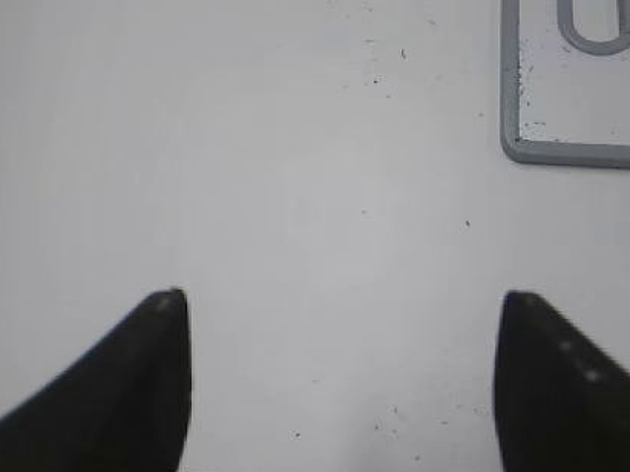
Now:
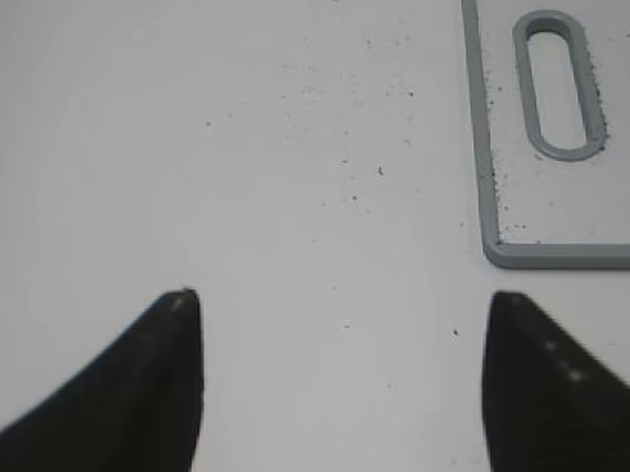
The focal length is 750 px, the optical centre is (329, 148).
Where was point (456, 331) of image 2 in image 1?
[468, 222]
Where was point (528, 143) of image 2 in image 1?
[557, 32]
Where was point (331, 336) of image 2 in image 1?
[348, 223]
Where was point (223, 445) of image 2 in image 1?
[244, 319]
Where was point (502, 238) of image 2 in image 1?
[521, 134]
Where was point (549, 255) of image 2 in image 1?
[566, 154]
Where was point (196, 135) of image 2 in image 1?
[215, 4]
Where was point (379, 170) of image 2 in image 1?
[402, 54]
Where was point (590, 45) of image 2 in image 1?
out of view
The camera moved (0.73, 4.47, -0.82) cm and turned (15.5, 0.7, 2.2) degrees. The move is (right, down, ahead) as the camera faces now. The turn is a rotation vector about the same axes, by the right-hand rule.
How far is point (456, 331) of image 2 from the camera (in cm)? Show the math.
In image 1: (468, 222)
Lens distortion: small
With the camera's turn undone = (468, 222) rotated by (-15.5, -0.7, -2.2) degrees = (474, 432)
Disparity in y = 432 - 331 = 101 px
Pixels from centre = 432 - 148 = 284 px
Depth = (focal length * move down - pixels from centre * move ahead) / disparity = (750 * 4.47 - 284 * (-0.82)) / 101 = (3352.5 - (-232.88)) / 101 = 3585.38 / 101 = 35.5 cm
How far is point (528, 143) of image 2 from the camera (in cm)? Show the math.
In image 1: (557, 32)
Lens distortion: small
With the camera's turn undone = (557, 32) rotated by (-15.5, -0.7, -2.2) degrees = (545, 228)
Disparity in y = 228 - 143 = 85 px
Pixels from centre = 228 - 148 = 80 px
Depth = (focal length * move down - pixels from centre * move ahead) / disparity = (750 * 4.47 - 80 * (-0.82)) / 85 = (3352.5 - (-65.6)) / 85 = 3418.1 / 85 = 40.2 cm
